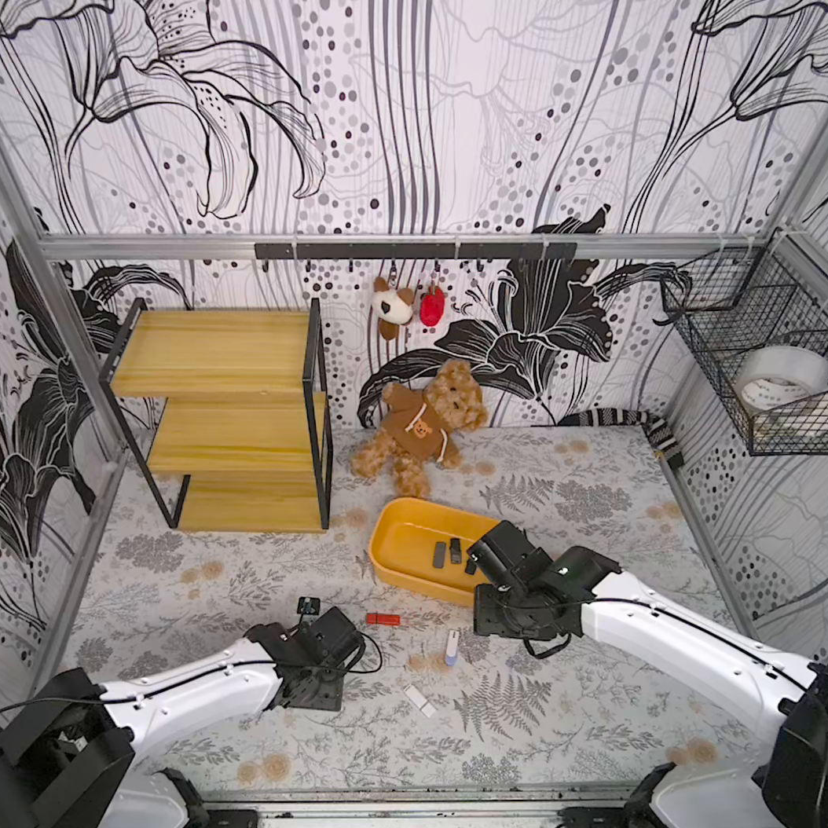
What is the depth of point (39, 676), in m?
0.953
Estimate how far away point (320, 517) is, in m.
1.036
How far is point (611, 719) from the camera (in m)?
0.851
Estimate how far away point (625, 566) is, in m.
1.027
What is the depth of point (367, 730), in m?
0.845
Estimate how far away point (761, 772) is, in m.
0.486
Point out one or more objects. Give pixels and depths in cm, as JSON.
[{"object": "hanging red plush toy", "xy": [433, 303], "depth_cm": 95.9}, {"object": "black hook rail", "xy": [261, 250], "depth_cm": 92.1}, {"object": "white tape roll", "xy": [767, 378], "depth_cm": 79.4}, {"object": "wooden shelf black frame", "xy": [226, 416], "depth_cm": 102.3}, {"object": "black wire basket", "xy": [797, 357], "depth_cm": 72.6}, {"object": "striped black white plush tail", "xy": [653, 424], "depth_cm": 123.4}]
